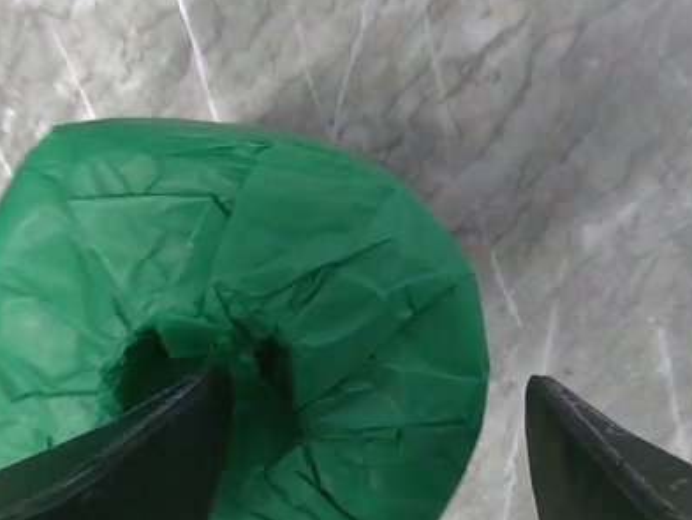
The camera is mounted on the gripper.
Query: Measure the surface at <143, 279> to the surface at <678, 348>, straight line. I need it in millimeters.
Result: The distance is about 196 mm.
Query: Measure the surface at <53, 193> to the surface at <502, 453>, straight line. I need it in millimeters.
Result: The distance is about 185 mm.
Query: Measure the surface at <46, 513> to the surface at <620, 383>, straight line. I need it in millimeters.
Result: The distance is about 217 mm.
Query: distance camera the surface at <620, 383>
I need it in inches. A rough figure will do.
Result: Somewhere near 10 in.
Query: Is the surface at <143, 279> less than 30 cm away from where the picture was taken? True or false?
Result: True.
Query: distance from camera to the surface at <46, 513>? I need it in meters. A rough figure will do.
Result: Looks like 0.08 m.
